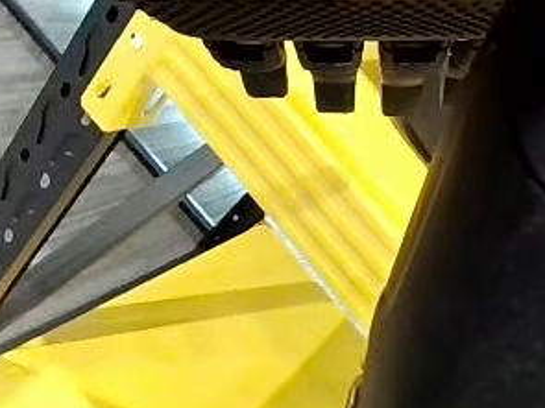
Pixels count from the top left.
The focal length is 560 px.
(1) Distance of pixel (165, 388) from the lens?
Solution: Roughly 57.8 cm from the viewpoint.
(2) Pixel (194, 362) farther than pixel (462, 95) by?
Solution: Around 53.9 cm deeper.
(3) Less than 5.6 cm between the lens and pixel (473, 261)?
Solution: No
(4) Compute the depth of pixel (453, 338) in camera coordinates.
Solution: Its depth is about 7.6 cm.
